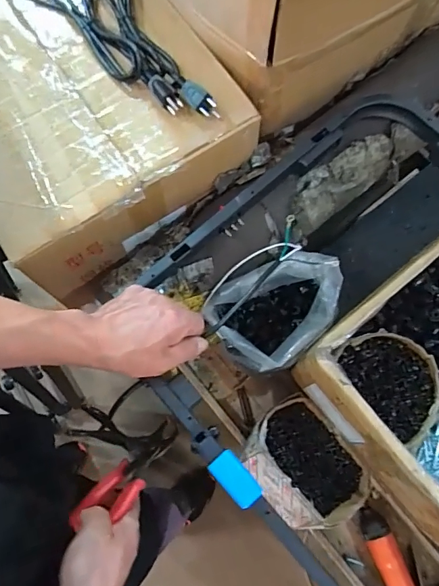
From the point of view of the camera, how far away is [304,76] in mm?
576

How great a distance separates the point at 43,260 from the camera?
19.61 inches

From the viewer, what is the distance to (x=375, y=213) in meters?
0.806

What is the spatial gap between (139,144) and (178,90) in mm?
79

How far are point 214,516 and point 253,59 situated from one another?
3.927ft

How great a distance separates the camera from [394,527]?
0.673m

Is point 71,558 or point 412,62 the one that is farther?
point 412,62

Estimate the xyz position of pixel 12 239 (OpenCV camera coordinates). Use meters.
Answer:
(-0.232, -0.059, 0.484)

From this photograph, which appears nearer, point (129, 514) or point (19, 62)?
point (129, 514)

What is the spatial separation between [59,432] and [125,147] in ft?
3.320

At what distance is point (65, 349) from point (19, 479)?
31.8cm

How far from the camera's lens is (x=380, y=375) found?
63.1 cm

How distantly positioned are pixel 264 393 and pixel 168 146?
42.4 centimetres

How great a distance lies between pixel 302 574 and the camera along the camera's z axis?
1256 millimetres

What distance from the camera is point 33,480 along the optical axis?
2.065ft

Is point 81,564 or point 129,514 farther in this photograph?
point 129,514

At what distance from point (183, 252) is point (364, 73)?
38.7 centimetres

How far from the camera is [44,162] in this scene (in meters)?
0.519

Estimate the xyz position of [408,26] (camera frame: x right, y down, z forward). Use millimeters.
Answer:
(259, -364, 622)

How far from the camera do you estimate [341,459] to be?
2.099 feet

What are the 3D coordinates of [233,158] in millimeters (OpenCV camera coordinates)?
(17, -171, 564)

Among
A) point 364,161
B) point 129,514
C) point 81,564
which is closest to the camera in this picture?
point 81,564

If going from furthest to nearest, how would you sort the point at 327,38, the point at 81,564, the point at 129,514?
the point at 327,38 → the point at 129,514 → the point at 81,564
